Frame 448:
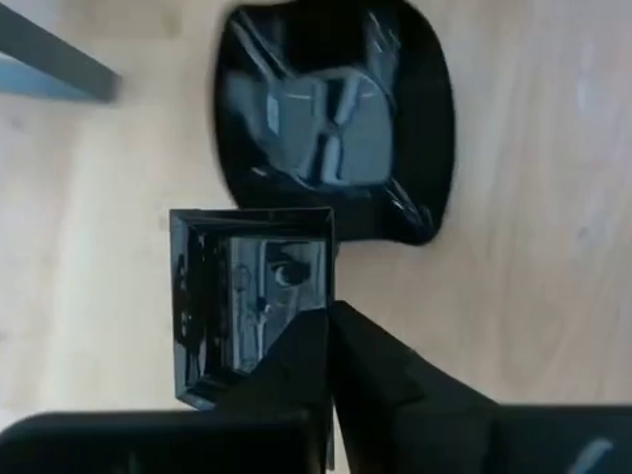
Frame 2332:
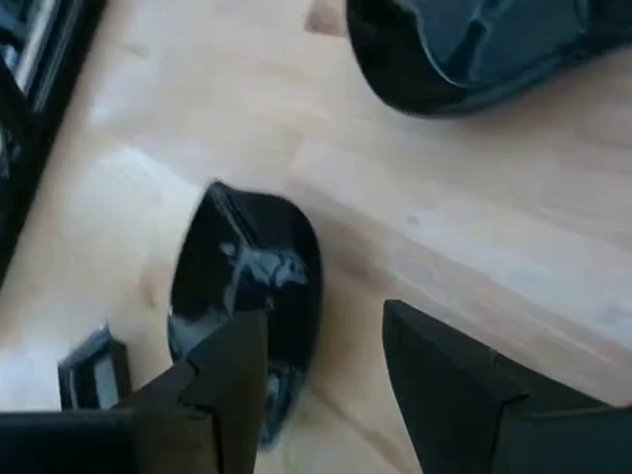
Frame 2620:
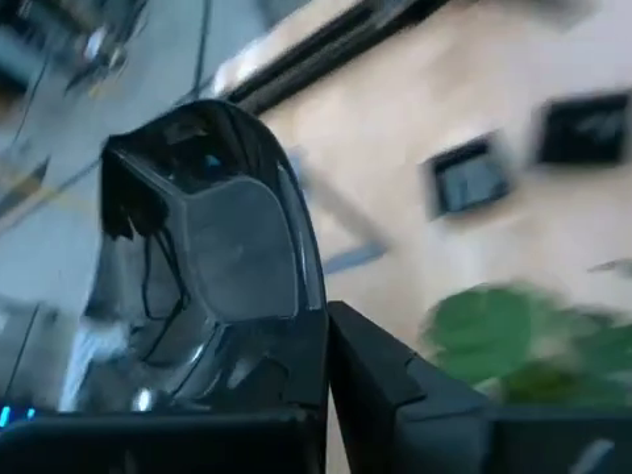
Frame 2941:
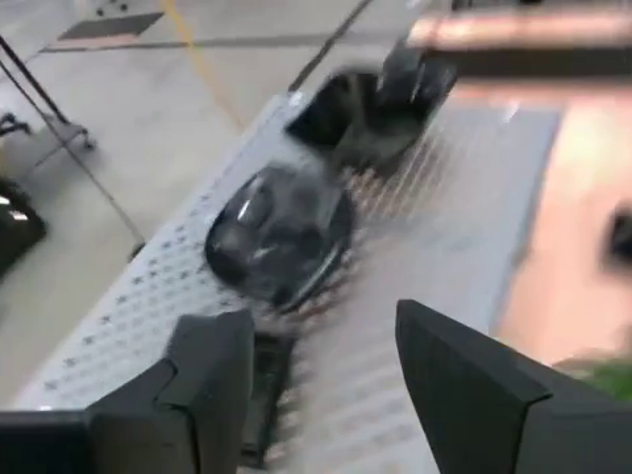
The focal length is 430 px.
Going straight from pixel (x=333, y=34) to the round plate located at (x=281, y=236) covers 275.1 cm.
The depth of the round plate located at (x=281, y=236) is 22.6 cm.
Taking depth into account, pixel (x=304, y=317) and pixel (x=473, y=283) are 8.6 cm apart.
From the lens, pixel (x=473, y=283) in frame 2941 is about 21.5 cm away.
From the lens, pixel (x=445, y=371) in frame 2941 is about 8.1 cm away.
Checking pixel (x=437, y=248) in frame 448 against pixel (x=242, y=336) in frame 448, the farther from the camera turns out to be pixel (x=437, y=248) in frame 448.
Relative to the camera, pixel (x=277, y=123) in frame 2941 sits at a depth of 35.5 cm.
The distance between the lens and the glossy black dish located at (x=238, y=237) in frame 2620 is 16.7 cm.
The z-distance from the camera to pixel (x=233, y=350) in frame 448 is 11.8 cm.
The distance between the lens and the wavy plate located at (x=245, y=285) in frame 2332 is 15.6 cm.
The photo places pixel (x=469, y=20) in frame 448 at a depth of 16.6 cm.
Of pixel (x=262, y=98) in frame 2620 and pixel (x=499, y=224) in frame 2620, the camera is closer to pixel (x=499, y=224) in frame 2620.
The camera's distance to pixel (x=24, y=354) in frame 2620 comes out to 247.6 cm.
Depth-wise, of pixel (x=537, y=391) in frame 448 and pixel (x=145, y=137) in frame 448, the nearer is pixel (x=537, y=391) in frame 448.
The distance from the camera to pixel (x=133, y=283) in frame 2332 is 24.4 cm.
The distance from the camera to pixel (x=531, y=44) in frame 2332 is 11.4 cm.
